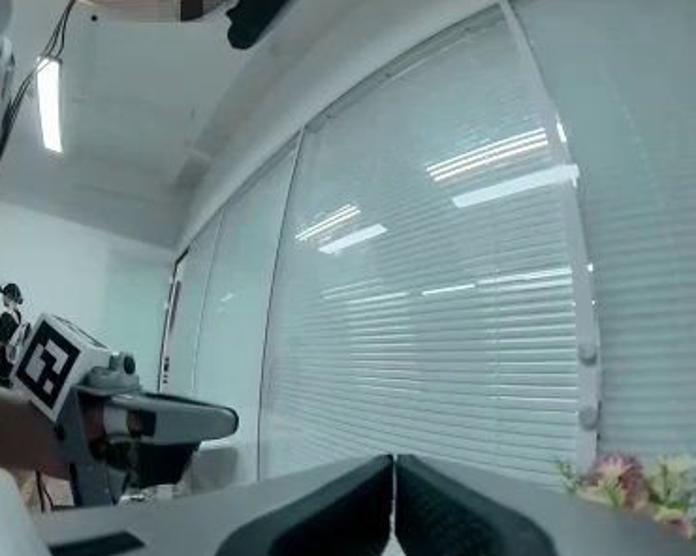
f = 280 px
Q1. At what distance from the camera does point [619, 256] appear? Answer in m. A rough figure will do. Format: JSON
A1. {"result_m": 0.4}

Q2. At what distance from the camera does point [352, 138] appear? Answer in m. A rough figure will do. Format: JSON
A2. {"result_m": 1.1}

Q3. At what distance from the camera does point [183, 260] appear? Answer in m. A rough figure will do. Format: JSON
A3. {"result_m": 3.4}

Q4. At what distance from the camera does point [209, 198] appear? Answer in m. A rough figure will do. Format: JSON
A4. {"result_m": 2.8}

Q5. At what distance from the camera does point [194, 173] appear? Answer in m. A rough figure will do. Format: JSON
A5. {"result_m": 3.6}

